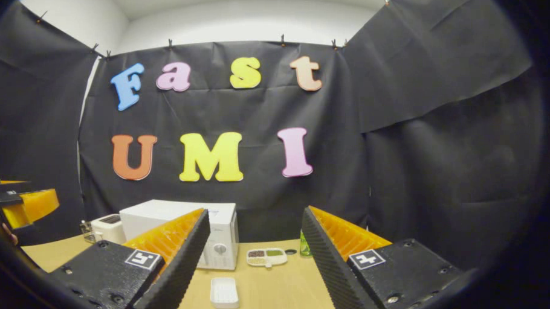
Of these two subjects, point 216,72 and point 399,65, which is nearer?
point 399,65

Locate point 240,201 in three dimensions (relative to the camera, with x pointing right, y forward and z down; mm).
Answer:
(-166, 922, 271)

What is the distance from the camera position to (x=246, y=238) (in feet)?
2.951

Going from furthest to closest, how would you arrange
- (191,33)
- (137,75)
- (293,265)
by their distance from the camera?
(191,33) → (137,75) → (293,265)

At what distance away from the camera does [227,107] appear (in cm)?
98.3

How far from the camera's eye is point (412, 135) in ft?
2.193

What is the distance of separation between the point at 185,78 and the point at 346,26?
183.0cm

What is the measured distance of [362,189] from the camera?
0.969 metres

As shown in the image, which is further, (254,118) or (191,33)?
(191,33)

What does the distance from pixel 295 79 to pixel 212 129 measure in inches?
22.86

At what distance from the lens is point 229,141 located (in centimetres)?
95.8

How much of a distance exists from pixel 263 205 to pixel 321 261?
2.813ft

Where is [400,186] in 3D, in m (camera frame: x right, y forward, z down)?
(0.589, 0.748, 0.187)

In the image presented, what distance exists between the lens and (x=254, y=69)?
103.0 centimetres

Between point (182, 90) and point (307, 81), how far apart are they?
29.18 inches

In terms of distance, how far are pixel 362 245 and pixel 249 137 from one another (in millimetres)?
912

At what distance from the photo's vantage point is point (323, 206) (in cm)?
96.6

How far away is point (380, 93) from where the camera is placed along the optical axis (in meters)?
0.833

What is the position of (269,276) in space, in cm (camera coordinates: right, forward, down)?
(0.1, 54.1, 48.7)

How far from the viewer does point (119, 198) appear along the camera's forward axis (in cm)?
83.3

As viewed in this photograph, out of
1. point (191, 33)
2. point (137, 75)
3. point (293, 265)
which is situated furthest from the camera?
point (191, 33)

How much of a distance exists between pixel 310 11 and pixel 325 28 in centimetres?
34.6

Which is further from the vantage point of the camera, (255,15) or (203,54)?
(255,15)
